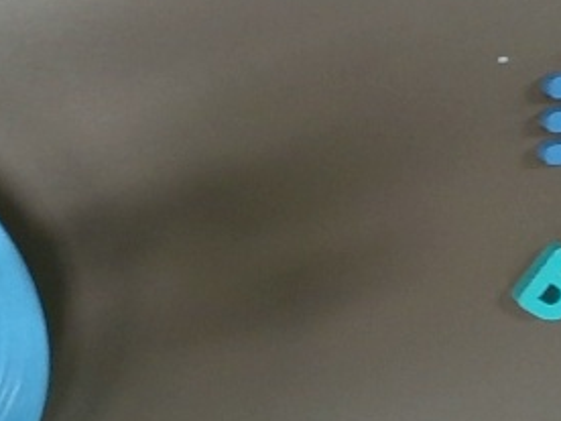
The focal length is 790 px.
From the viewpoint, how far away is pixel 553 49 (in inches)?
12.28

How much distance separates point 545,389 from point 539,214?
0.284 ft

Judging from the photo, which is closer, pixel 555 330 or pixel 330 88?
pixel 330 88

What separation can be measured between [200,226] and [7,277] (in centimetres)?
7.6

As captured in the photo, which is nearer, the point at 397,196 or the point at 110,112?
the point at 110,112

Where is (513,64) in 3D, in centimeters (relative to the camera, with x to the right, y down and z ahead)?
(9.0, -5.7, 31.1)

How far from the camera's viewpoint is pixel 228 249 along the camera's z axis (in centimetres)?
31.9

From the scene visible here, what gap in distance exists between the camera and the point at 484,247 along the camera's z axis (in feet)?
1.108

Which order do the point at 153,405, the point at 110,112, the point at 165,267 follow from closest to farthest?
the point at 110,112, the point at 165,267, the point at 153,405

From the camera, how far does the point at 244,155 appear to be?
306 millimetres

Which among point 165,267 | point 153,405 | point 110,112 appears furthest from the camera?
point 153,405

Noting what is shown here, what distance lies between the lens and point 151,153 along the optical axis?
11.80 inches

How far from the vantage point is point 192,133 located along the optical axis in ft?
0.983

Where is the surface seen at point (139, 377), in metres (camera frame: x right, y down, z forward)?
(-0.060, 0.070, 0.333)

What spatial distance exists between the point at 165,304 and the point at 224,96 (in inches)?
3.52

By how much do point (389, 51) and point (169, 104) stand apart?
3.38 inches

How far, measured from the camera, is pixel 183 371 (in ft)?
1.100

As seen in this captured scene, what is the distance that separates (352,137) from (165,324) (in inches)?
4.26

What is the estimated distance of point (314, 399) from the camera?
351 millimetres

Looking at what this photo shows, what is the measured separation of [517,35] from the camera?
30.7cm

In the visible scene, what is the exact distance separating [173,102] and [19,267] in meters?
0.083

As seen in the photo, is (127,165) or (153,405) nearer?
(127,165)

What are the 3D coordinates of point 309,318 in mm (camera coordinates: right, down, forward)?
(12, 45, 336)
